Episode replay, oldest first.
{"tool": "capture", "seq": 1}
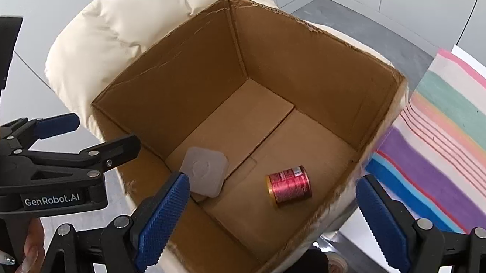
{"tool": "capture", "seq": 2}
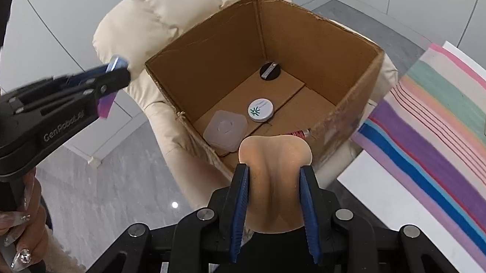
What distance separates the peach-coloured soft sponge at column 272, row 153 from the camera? Depth: 12.9 cm.
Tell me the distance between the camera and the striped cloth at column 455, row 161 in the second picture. Maybe 34.1 cm.
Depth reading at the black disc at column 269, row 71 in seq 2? Roughly 55.8 cm.
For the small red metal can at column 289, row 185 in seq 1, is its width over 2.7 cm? yes
